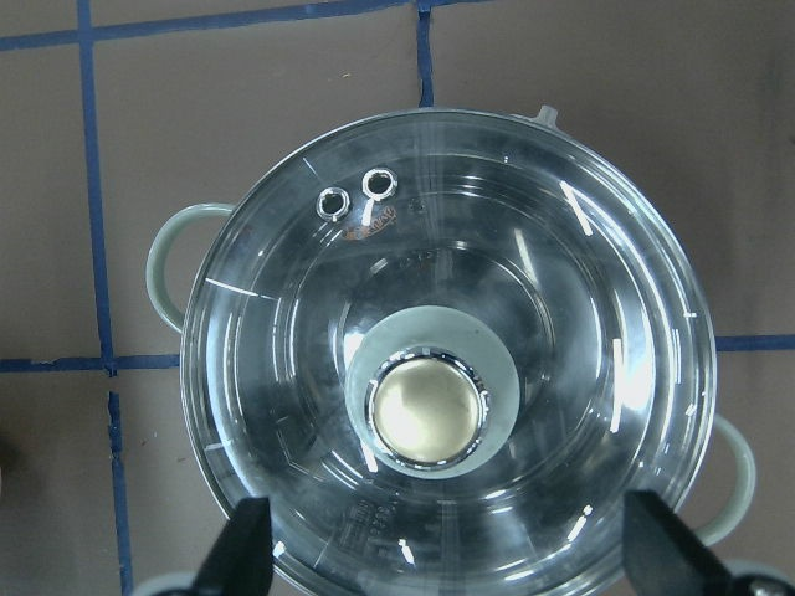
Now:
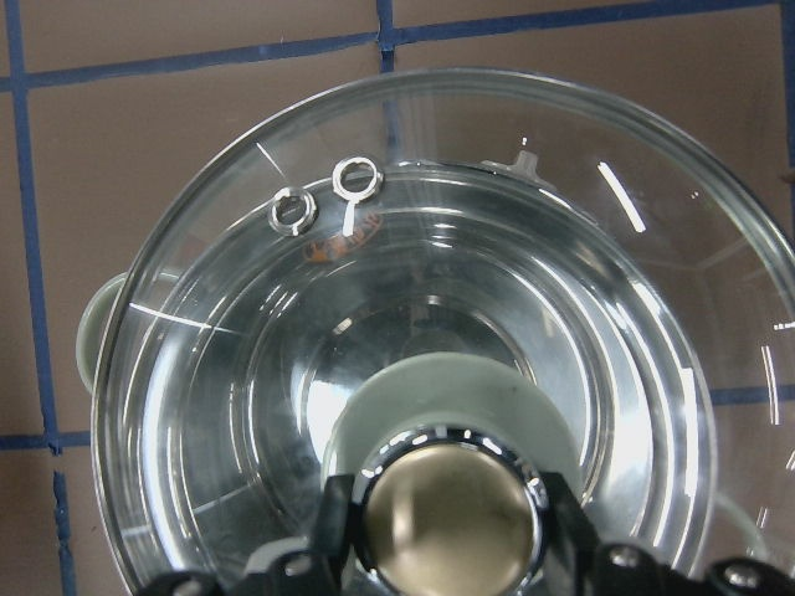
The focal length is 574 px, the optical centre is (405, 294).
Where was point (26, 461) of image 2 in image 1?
[84, 381]
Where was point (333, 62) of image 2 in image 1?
[373, 22]
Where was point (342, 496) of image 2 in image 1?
moved
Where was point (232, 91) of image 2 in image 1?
[280, 47]
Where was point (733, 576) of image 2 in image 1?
on the gripper
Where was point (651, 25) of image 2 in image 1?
out of view
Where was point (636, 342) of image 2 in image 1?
[639, 269]
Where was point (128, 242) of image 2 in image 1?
[181, 185]
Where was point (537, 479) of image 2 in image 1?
moved
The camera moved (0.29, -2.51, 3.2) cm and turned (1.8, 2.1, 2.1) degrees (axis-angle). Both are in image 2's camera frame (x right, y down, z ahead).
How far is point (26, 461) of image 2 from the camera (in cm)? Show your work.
Match in image 1: (84, 381)
Lens distortion: small
With the camera's turn undone = (84, 381) rotated by (-1.8, -2.1, -2.1) degrees = (58, 414)
Disparity in y = 414 − 461 = -47 px
Pixels from centre = 414 − 294 = 120 px
Depth = (focal length × move down − pixels from centre × move ahead) / disparity = (574 × (-2.51) − 120 × 3.2) / (-47) = (-1440.74 − 384) / (-47) = -1824.74 / (-47) = 38.8 cm
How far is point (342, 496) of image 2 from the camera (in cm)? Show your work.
Match in image 1: it moved, so can't triangulate
Depth by eye ≈ 14.2 cm
